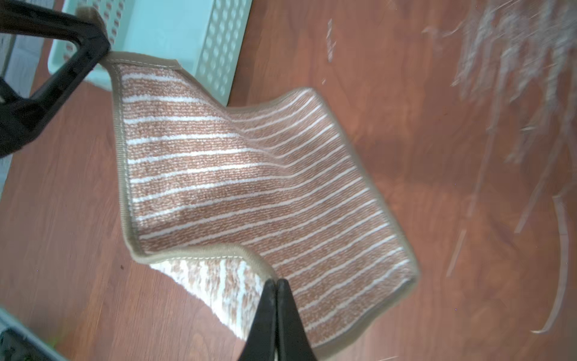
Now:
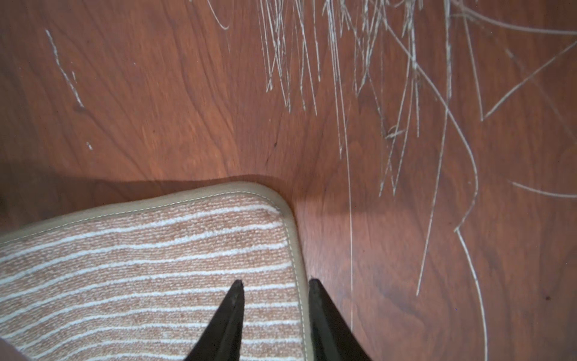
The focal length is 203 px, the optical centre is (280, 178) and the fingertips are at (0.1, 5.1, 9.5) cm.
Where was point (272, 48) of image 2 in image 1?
[464, 65]
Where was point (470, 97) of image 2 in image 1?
out of view
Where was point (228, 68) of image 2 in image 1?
[431, 68]
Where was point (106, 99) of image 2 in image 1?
[347, 62]
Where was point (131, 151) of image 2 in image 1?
[349, 91]
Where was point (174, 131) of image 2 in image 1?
[383, 89]
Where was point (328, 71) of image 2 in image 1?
[494, 85]
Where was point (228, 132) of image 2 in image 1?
[418, 99]
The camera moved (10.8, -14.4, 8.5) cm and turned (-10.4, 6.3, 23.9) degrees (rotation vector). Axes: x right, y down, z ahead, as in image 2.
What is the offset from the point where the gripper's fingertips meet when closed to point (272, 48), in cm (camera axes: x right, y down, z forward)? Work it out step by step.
Same point in image 1: (464, 65)
Lens distortion: small
Without the rotation = (464, 65) rotated by (10.4, -6.3, -23.9) degrees = (381, -46)
Disparity in x = 381 − 272 = 109 px
Pixels from centre = 381 − 280 = 101 px
Depth = (focal length × move right − pixels from centre × move ahead) / disparity = (203 × 10.8 − 101 × 8.5) / 109 = (2192.4 − 858.5) / 109 = 1333.9 / 109 = 12.2 cm
Right of the camera ≈ -0.5 cm
Down from the camera ≈ -7.3 cm
Offset = (right, down, depth) − fingertips = (-0.5, -7.3, 12.2) − (0.1, 5.1, 9.5) = (-0.6, -12.4, 2.7) cm
Between the fingers? no
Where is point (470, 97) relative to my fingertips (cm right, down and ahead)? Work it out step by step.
Same point in image 1: out of view, so can't triangulate
Depth ≈ 10.5 cm
Right of the camera ≈ 9.9 cm
Down from the camera ≈ -3.9 cm
Offset = (right, down, depth) − fingertips = (9.9, -3.9, 10.5) − (0.1, 5.1, 9.5) = (9.8, -9.0, 1.0) cm
Between the fingers? no
